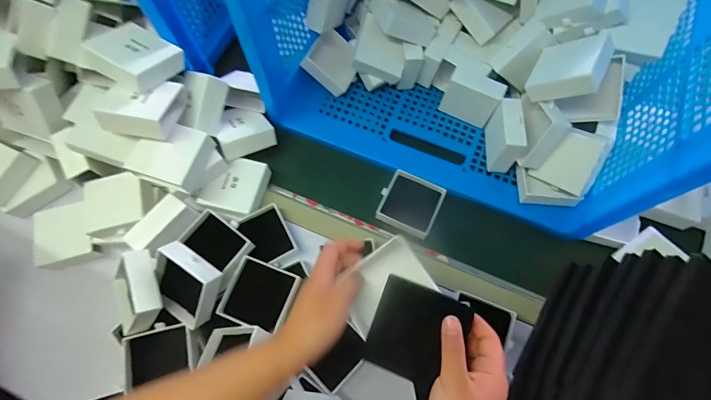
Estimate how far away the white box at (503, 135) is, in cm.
59.4
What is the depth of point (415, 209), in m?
0.592
